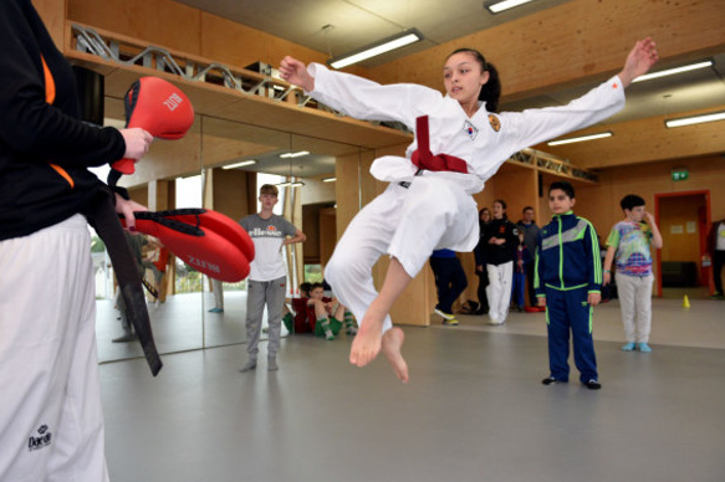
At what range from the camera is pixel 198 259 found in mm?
1367

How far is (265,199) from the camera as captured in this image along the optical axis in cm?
536

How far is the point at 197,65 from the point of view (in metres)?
5.38

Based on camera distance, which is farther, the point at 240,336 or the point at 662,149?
the point at 662,149

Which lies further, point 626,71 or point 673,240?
point 673,240

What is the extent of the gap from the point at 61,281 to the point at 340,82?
4.32ft

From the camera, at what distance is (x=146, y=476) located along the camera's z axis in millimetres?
2580

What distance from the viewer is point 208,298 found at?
6.67 meters

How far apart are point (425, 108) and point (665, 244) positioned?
2004 centimetres

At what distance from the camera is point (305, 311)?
302 inches

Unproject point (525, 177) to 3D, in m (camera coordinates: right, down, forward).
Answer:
(3.51, -1.38, 11.45)

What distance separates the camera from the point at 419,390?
4.22 meters

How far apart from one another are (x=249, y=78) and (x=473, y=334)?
4.45 metres

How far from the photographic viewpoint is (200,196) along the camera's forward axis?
6.78 meters

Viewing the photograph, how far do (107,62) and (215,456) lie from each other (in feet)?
11.6

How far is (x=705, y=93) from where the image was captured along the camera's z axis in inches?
429

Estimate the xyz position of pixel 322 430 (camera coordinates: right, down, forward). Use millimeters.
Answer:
(-248, 1175, 3259)

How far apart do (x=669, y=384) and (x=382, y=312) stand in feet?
12.0

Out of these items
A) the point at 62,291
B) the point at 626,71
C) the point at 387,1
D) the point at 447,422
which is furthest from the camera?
the point at 387,1

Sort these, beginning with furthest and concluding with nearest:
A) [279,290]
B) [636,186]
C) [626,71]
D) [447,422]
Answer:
1. [636,186]
2. [279,290]
3. [447,422]
4. [626,71]

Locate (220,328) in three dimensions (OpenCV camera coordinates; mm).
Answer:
(-1856, 1147, 6854)

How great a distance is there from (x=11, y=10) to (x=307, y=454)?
248cm

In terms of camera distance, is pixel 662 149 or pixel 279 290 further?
pixel 662 149
